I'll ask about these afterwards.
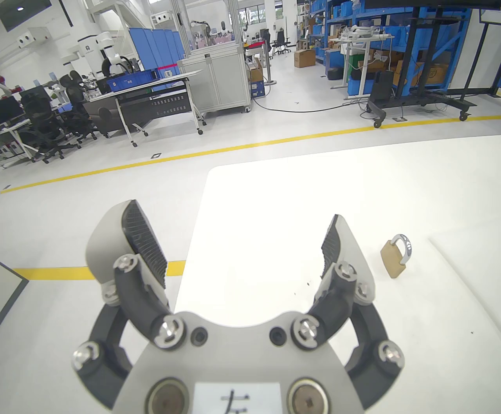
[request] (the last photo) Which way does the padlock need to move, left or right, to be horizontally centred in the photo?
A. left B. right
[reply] A
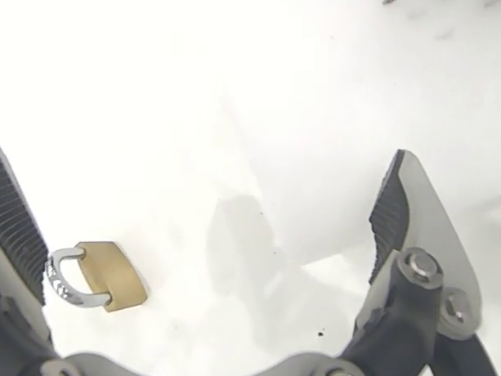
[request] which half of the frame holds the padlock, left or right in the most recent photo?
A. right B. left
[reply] B
